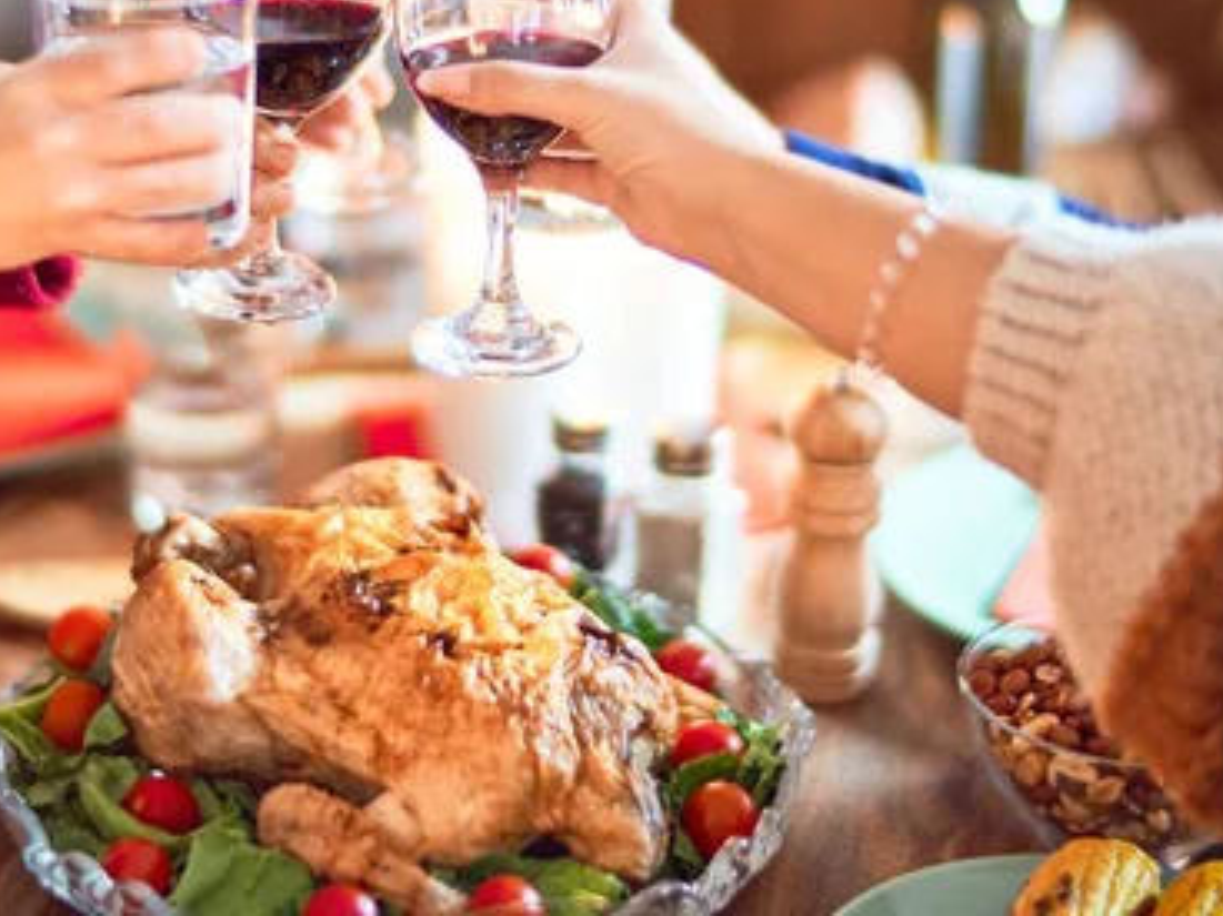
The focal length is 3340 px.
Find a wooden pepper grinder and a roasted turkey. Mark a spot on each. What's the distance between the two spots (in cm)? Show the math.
Wooden pepper grinder: pixel (834, 547), depth ~ 152.8 cm
Roasted turkey: pixel (394, 687), depth ~ 131.4 cm
Gap across the image ~ 19.9 cm
Depth gap = 152.8 - 131.4 = 21.4 cm
Total distance = sqrt(gap across the image**2 + depth gap**2) = sqrt(19.9**2 + 21.4**2) = 29.2 cm
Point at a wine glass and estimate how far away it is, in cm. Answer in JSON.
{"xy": [501, 21], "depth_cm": 140.1}
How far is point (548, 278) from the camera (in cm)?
167.3
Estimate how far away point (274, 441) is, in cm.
172.3
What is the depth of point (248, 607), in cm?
136.2
